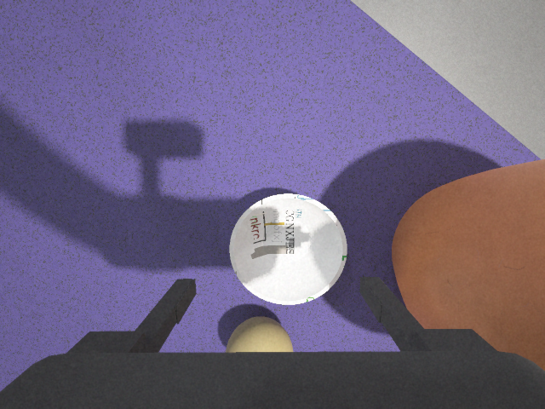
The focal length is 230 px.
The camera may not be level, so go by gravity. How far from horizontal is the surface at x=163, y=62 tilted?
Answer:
0°
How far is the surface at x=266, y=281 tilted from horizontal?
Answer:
51°
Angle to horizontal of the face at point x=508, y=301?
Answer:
89°
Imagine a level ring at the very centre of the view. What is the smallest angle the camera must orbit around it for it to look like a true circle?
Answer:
11°
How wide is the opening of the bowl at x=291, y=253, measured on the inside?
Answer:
9cm
